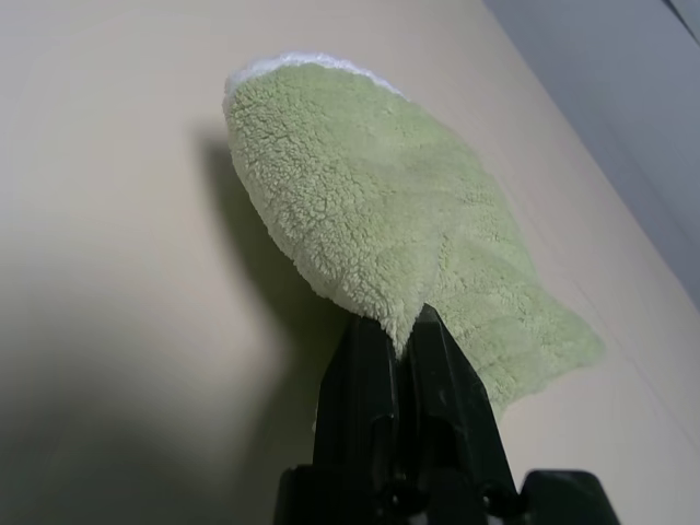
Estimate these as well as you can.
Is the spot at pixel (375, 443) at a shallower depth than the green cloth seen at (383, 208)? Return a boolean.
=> True
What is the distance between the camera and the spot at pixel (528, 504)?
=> 0.06 metres from the camera.
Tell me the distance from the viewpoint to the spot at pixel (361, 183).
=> About 0.13 metres.
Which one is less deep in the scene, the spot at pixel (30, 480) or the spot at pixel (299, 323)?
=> The spot at pixel (30, 480) is closest.
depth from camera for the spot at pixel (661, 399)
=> It's roughly 0.41 metres from the lens.
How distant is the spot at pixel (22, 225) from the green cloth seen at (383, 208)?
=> I'd say 0.09 metres.
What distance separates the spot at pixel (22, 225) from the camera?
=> Roughly 0.10 metres from the viewpoint.
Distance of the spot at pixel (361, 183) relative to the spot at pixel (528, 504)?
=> About 0.09 metres apart.
